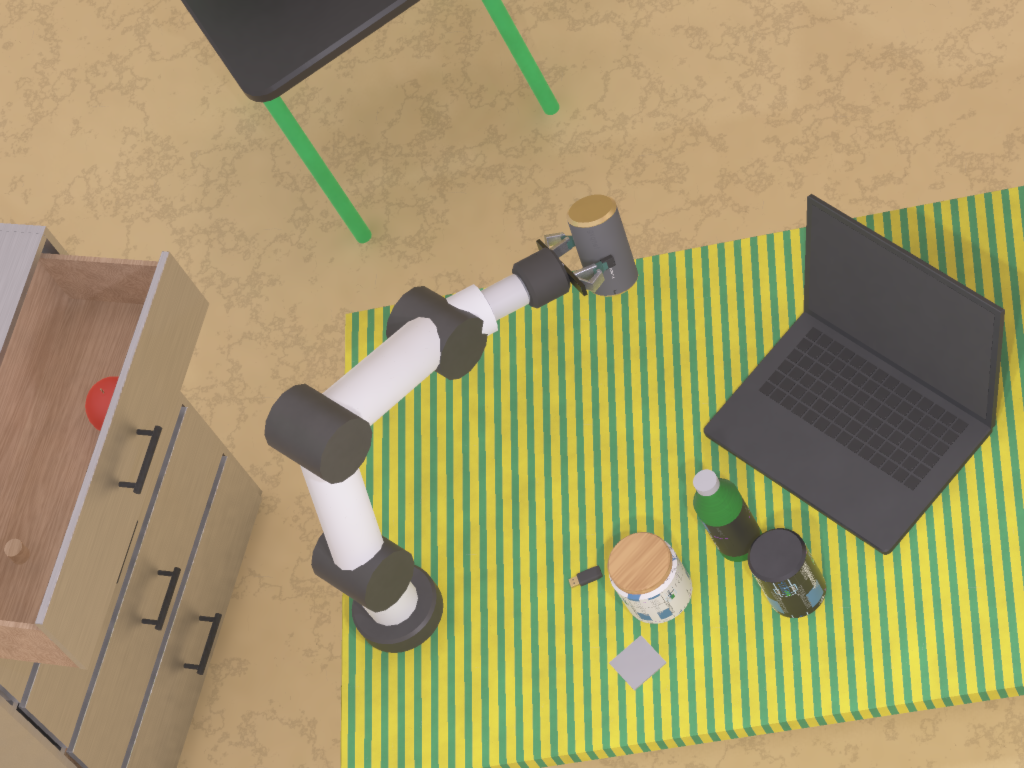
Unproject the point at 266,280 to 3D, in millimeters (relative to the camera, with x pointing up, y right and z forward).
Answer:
(174, -412, 5868)

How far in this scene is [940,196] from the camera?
217.46 inches

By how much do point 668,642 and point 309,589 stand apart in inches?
49.89

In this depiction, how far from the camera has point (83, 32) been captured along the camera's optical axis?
627.1 cm

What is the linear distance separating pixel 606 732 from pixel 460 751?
0.192 metres

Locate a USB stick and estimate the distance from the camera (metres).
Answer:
(586,577), 4.456 metres

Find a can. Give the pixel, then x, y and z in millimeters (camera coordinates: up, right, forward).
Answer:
(603,241), at (181, 116, 4454)

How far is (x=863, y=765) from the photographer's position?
508.8 cm

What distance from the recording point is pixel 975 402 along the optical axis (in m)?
4.368

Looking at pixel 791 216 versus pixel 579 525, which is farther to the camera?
pixel 791 216

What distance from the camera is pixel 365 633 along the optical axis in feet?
14.729

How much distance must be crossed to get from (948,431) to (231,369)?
1.740 metres

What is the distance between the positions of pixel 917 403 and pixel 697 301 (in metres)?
0.357

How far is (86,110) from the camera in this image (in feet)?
20.272

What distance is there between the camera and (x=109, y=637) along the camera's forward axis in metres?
5.220

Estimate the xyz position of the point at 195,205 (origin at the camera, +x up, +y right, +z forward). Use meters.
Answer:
(0.306, -0.542, 5.995)

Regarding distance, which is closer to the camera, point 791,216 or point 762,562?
point 762,562

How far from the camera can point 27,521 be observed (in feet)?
16.206
